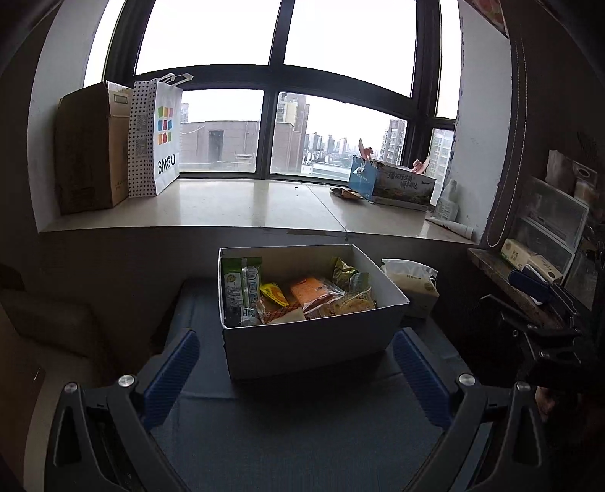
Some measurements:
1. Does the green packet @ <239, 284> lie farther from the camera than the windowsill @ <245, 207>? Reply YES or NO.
NO.
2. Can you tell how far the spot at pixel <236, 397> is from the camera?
The estimated depth of the spot at pixel <236, 397> from the camera is 27.7 cm.
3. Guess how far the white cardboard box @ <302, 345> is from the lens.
From where the picture was taken, the white cardboard box @ <302, 345> is about 30.4 cm away.
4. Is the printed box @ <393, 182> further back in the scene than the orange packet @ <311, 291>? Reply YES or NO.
YES.
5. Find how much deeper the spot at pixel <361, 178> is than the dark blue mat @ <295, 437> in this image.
Depth-wise, the spot at pixel <361, 178> exceeds the dark blue mat @ <295, 437> by 68.4 cm.
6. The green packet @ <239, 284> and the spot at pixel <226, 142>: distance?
distance from the green packet @ <239, 284> to the spot at pixel <226, 142> is roughly 76.5 cm
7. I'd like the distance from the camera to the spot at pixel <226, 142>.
The distance between the camera and the spot at pixel <226, 142> comes out to 92.4 cm.
